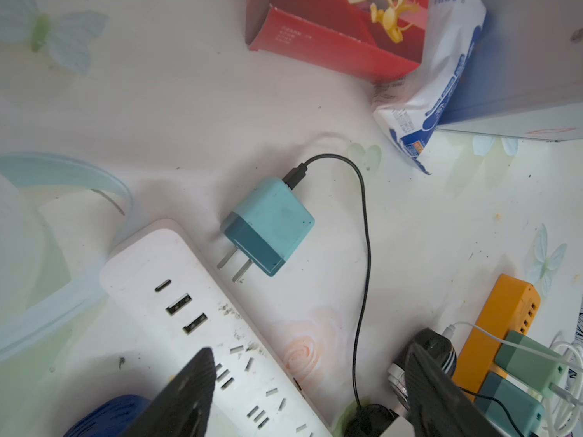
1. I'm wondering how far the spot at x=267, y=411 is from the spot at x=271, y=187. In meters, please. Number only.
0.137
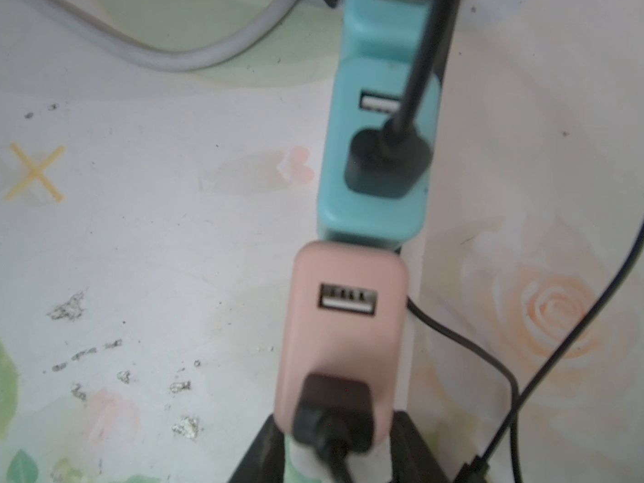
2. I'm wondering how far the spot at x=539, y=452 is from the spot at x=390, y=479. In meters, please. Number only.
0.089
